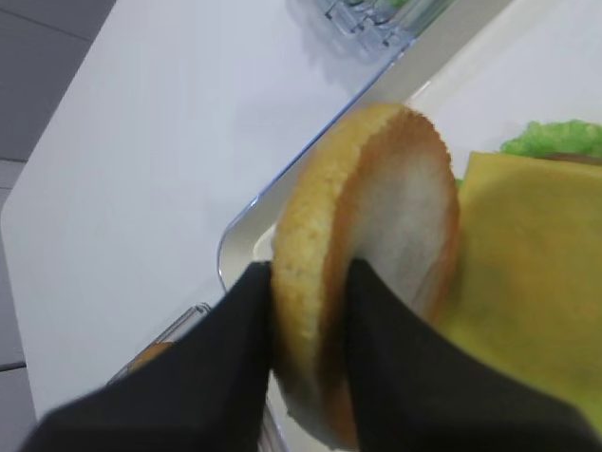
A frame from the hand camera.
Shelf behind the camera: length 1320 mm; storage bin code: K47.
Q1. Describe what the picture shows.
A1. A dark gripper holds a golden-brown, bun-like item over a pale tray, beside a flat yellow square and something frilly and green, with a white surface around them.

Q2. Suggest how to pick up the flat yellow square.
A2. Pinch it gently by an edge.

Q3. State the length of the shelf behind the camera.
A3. 1320 mm

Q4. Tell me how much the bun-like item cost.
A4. Can't tell its price from the photo.

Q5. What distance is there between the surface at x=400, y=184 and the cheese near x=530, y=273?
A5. 7.6 centimetres

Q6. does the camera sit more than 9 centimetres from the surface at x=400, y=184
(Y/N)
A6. Y

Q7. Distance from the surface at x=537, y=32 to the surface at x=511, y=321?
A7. 13.9 centimetres

